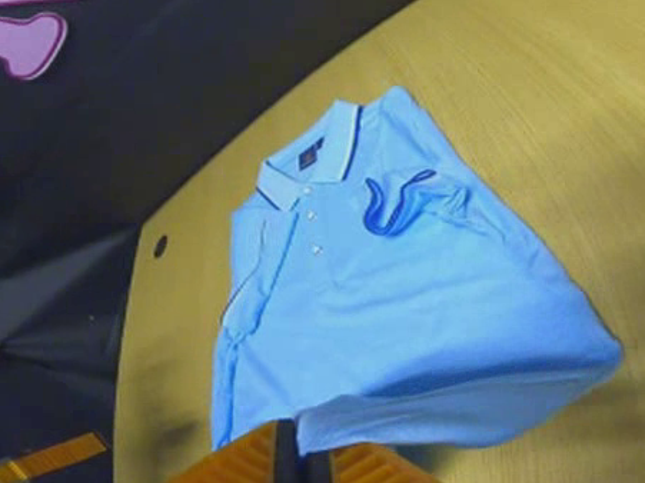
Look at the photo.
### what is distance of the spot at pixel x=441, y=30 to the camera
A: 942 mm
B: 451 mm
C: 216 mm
B

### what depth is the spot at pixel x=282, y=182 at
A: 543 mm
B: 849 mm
A

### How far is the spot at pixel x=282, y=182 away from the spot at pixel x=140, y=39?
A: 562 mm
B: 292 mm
B

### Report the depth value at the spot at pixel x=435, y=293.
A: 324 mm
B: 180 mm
A

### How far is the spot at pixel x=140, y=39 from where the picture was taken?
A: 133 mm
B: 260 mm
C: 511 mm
C

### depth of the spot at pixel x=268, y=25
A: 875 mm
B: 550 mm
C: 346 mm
B

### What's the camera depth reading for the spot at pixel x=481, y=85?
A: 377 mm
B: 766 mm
A

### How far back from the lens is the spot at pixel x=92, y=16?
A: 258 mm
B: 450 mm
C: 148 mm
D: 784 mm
B

